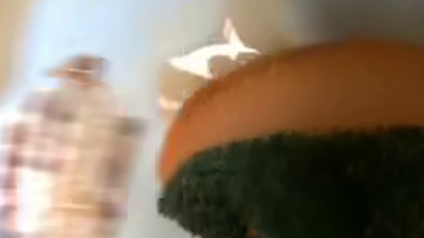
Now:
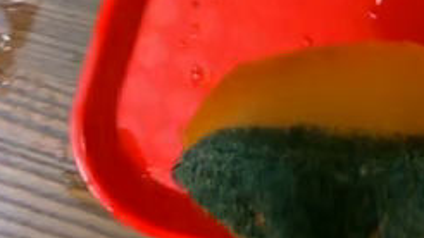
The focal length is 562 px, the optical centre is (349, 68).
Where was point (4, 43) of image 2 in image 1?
out of view
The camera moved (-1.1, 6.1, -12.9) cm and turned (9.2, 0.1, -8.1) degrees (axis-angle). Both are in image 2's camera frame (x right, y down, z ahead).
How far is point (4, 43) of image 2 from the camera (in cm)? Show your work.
In image 1: out of view, so can't triangulate
Depth ≈ 21.0 cm
